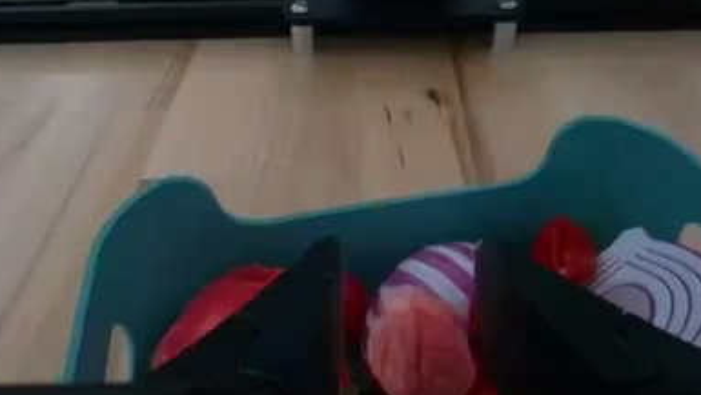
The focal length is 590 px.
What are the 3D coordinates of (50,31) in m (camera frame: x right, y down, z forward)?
(-0.173, -0.096, 0.335)

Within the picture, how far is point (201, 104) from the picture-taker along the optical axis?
287 mm

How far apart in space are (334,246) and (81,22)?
0.980ft

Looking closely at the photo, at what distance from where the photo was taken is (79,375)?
0.117m

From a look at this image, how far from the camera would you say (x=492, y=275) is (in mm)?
96

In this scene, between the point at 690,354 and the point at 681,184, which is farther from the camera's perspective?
the point at 681,184

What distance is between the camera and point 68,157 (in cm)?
26.2

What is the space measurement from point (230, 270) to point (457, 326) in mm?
64

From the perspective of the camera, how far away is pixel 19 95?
0.300 metres

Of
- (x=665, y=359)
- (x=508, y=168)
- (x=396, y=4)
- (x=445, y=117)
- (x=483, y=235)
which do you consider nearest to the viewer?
(x=665, y=359)

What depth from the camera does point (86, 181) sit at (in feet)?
0.821

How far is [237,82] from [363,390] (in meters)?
0.199

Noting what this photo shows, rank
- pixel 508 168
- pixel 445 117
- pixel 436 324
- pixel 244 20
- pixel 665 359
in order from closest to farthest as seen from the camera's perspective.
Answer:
pixel 665 359, pixel 436 324, pixel 508 168, pixel 445 117, pixel 244 20

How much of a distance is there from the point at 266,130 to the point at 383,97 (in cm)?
5.9

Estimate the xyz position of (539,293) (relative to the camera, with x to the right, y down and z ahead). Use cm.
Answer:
(2.6, 1.3, 8.2)

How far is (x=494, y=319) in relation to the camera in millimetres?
97

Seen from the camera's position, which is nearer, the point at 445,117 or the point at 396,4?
the point at 445,117

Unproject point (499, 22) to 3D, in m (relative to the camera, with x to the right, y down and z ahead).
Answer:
(0.076, -0.089, 0.296)

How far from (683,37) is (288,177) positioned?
0.774 feet

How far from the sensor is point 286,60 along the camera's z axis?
314 mm

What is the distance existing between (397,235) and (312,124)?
0.113m

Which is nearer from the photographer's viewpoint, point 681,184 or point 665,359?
point 665,359

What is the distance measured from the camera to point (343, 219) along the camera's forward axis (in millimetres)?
170
